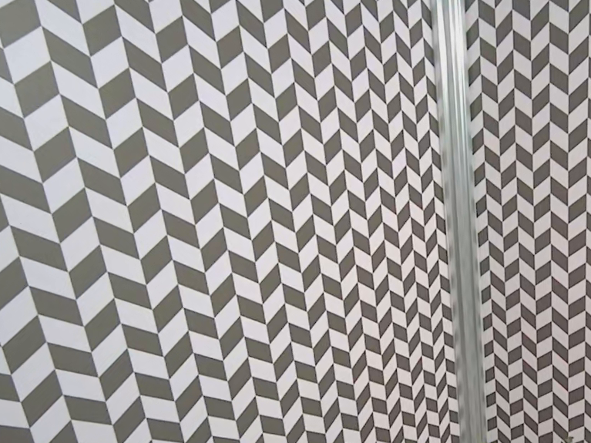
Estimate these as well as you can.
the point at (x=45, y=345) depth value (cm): 44.4
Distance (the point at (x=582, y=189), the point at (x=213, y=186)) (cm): 41.4
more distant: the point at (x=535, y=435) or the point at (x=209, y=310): point at (x=535, y=435)
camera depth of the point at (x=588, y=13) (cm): 54.2
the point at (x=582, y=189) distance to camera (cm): 57.2
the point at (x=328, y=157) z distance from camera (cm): 59.0
